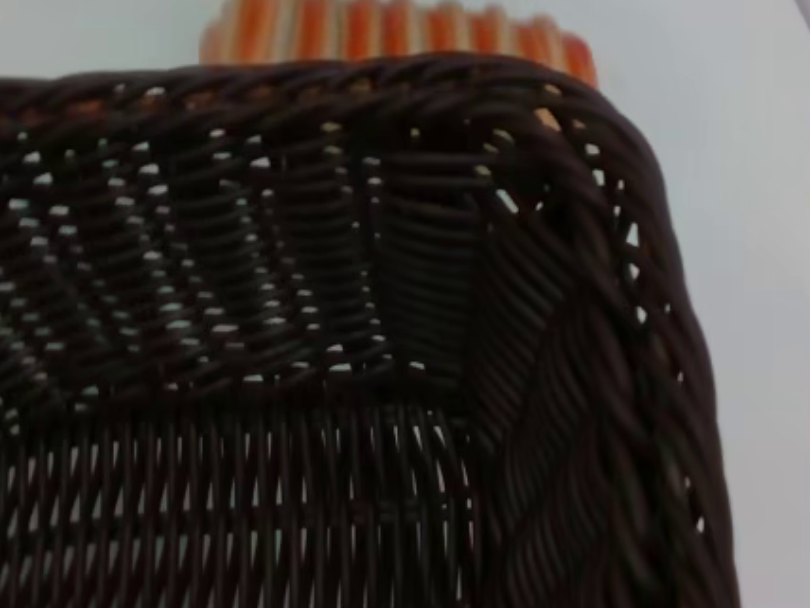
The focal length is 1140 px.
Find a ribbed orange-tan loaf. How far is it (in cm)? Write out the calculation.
Location: (279, 23)
Endpoints: (218, 20), (582, 41)
Apparent span = sqrt((582 - 218)**2 + (41 - 20)**2) = 365 px
Actual span ~ 13.5 cm
Depth = focal length * actual span / apparent span = 1140 * 13.5 / 365 = 42.2 cm
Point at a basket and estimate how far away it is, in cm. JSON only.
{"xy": [301, 345], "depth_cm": 32.8}
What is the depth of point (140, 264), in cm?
29.1
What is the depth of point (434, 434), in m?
0.335
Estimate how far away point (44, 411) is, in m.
0.327
